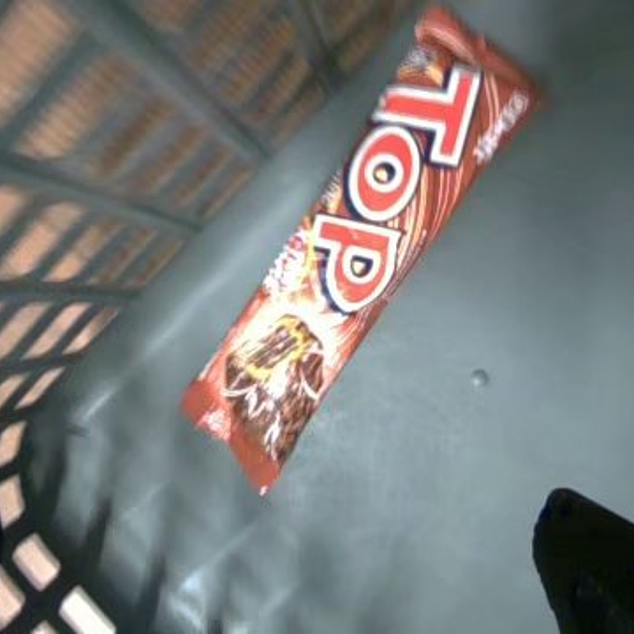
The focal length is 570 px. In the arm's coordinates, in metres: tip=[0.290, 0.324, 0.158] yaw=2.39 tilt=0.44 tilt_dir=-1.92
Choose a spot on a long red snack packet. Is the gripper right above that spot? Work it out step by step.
Long red snack packet: at (457, 104)
Spot straight below the gripper: (318, 391)
Error right in the picture ≈ 0.046 m
Error up in the picture ≈ 0.102 m
Picture right, in the arm's axes = (cos(yaw), sin(yaw)) = (cos(2.39), sin(2.39)) = (-0.731, 0.683)
Picture up, in the arm's axes = (-sin(yaw), cos(yaw)) = (-0.683, -0.731)
Move = error right * picture right + error up * picture up = 0.046 * (-0.731, 0.683) + 0.102 * (-0.683, -0.731) = (-0.103, -0.043) m
New position = tip + move = (0.290, 0.324) + (-0.103, -0.043) = (0.187, 0.281) m
Length of the move = sqrt((-0.103)^2 + (-0.043)^2) = 0.112 m
Lined up (within 0.02 m)? 0.112 >= 0.02, so no
